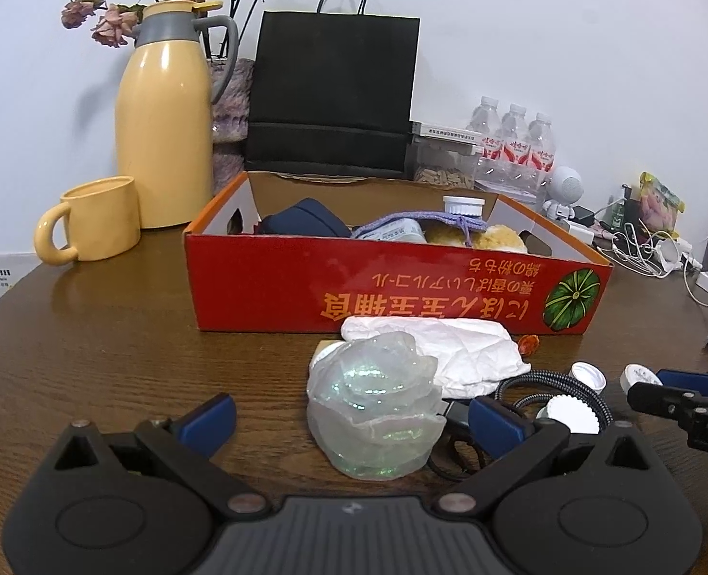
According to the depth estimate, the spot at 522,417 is 4.0 in from the camera.
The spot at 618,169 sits 25.4 in from the camera.
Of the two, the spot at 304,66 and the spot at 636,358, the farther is the spot at 304,66.
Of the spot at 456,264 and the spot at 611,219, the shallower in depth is the spot at 456,264.
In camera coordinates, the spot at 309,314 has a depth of 9.1 in.
